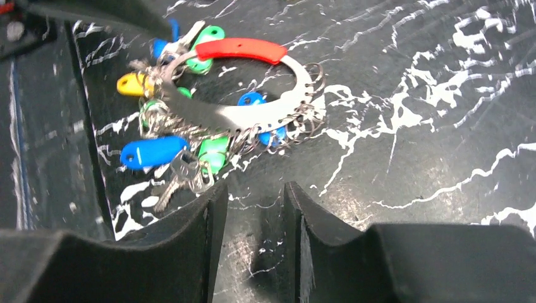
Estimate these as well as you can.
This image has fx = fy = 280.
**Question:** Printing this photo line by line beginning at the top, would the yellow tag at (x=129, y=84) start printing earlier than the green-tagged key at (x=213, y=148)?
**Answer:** yes

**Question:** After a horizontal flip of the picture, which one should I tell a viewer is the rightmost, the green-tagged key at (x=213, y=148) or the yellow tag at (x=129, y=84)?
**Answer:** the yellow tag

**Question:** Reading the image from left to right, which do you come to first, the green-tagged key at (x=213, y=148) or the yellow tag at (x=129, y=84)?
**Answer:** the yellow tag

